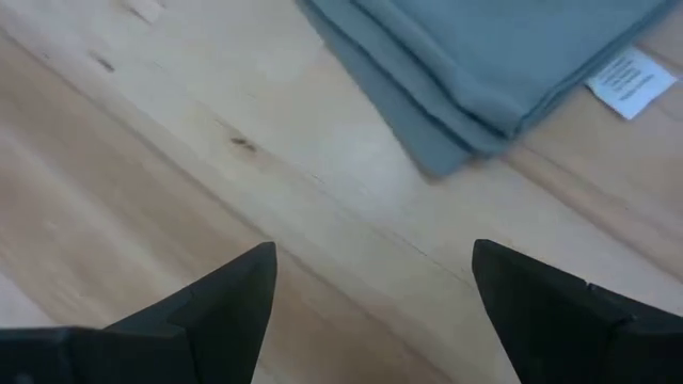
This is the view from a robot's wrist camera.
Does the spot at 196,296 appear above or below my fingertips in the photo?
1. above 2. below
2

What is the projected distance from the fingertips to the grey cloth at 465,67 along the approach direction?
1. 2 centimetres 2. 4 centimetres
2

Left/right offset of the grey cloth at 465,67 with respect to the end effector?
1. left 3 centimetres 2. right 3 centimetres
2

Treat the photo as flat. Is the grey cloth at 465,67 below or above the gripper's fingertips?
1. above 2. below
1

